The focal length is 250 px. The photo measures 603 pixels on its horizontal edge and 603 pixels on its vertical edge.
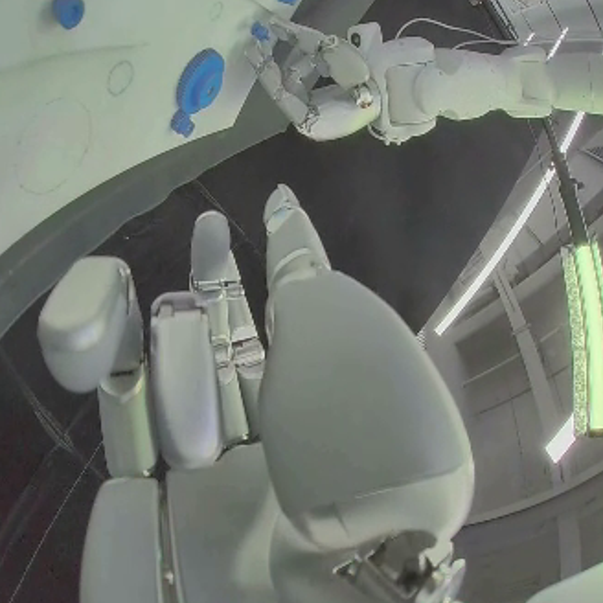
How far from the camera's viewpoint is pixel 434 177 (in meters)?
0.918

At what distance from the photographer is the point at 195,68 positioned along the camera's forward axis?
183mm

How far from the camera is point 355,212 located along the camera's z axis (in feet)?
3.242

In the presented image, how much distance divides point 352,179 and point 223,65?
798 mm

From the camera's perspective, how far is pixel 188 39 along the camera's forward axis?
15.7 cm

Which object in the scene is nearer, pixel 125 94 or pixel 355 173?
pixel 125 94

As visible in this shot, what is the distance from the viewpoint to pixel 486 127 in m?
0.788

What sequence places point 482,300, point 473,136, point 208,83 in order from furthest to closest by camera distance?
point 482,300, point 473,136, point 208,83

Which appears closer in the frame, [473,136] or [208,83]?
[208,83]

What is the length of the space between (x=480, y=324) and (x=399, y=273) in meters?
2.129

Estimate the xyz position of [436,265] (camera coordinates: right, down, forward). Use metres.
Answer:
(0.659, -0.136, 1.102)

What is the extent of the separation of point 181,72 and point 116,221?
0.535ft

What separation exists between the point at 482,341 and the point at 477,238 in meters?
1.924

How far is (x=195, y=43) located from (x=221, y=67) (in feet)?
0.149

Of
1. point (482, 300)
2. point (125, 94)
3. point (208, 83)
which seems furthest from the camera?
point (482, 300)

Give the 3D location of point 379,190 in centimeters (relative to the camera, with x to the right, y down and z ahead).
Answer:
(32.3, -36.5, 95.2)

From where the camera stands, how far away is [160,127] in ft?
0.706

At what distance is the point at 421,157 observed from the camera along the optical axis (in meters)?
0.881

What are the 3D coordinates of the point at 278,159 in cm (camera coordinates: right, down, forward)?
(-9.0, -45.3, 91.7)

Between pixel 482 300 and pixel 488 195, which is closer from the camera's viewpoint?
pixel 488 195

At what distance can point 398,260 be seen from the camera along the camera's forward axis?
1.081 meters

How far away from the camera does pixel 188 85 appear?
18.9cm

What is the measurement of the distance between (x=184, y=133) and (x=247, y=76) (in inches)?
5.61
